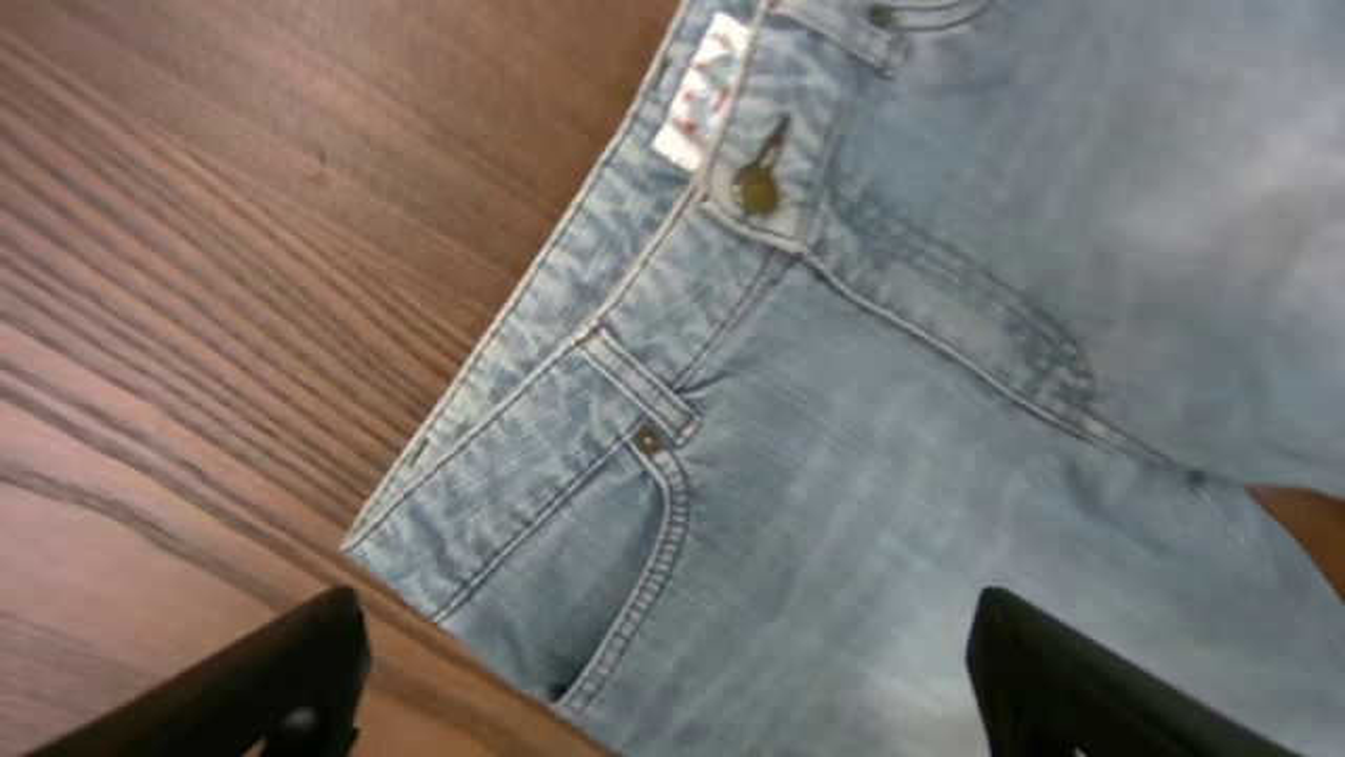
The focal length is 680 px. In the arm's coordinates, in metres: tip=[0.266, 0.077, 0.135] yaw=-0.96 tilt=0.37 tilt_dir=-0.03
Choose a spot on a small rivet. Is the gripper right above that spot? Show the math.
Small rivet: at (646, 438)
Spot straight below the gripper: (575, 408)
Gap right in the image ≈ 0.025 m
Gap up in the image ≈ -0.013 m
Image right, in the arm's axes = (cos(yaw), sin(yaw)) = (cos(-0.96), sin(-0.96)) = (0.574, -0.819)
Image up, in the arm's axes = (-sin(yaw), cos(yaw)) = (0.819, 0.574)
Move = gap right · image right + gap up · image up = 0.025 · (0.574, -0.819) + (-0.013) · (0.819, 0.574) = (0.004, -0.028) m
New position = tip + move = (0.266, 0.077) + (0.004, -0.028) = (0.270, 0.049) m
Length of the move = √(0.004² + (-0.028)²) = 0.028 m
Lined up (within 0.02 m)? 0.028 ≥ 0.02, so no
